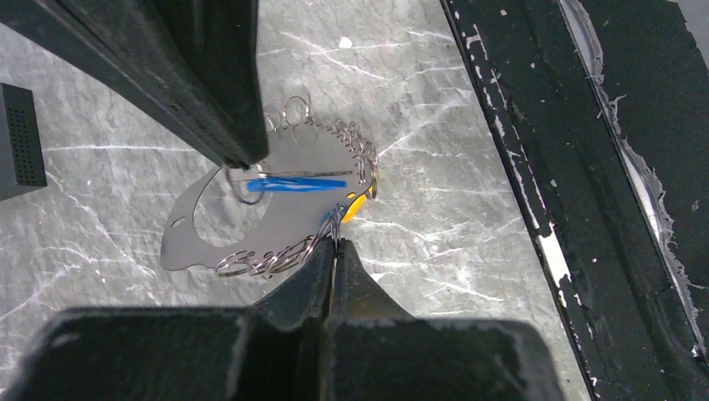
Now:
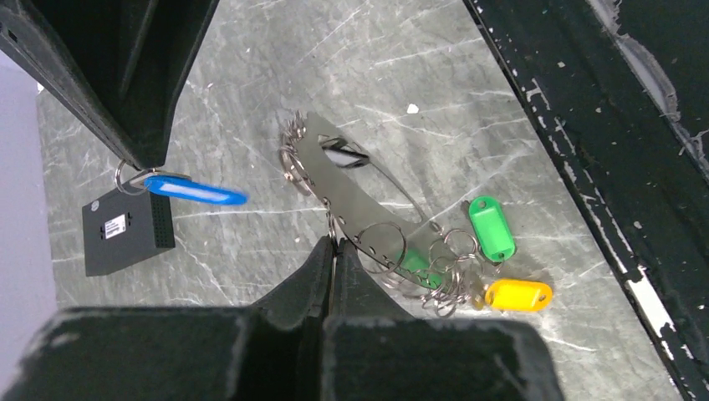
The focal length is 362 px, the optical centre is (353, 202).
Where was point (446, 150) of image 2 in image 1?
[379, 93]
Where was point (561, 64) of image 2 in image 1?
[503, 12]
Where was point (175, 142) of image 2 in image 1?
[43, 53]
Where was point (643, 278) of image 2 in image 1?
[551, 234]
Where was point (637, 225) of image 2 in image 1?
[553, 183]
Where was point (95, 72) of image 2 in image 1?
moved
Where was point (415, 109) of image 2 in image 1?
[349, 44]
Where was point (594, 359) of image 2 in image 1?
[501, 308]
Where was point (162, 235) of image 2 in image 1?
[27, 170]
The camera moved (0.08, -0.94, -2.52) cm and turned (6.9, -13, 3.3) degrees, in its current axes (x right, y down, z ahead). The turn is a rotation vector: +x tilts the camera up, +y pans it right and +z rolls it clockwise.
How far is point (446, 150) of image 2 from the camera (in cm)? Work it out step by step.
Match in image 1: (379, 93)
Lens distortion: small
Corrected for the turn = (379, 93) rotated by (-6.9, 13, -3.3) degrees = (457, 132)
Parallax in y = 132 - 150 = -18 px
Pixels from centre = 132 - 202 = -70 px
Depth = (focal length * move down - pixels from centre * move ahead) / parallax = (362 * (-0.94) - (-70) * (-2.52)) / (-18) = (-340.28 - 176.4) / (-18) = -516.68 / (-18) = 28.7 cm
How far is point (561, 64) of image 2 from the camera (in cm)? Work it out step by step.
Match in image 1: (503, 12)
Lens distortion: small
Corrected for the turn = (503, 12) rotated by (-6.9, 13, -3.3) degrees = (587, 34)
Parallax in y = 34 - 64 = -30 px
Pixels from centre = 34 - 202 = -168 px
Depth = (focal length * move down - pixels from centre * move ahead) / parallax = (362 * (-0.94) - (-168) * (-2.52)) / (-30) = (-340.28 - 423.36) / (-30) = -763.64 / (-30) = 25.5 cm
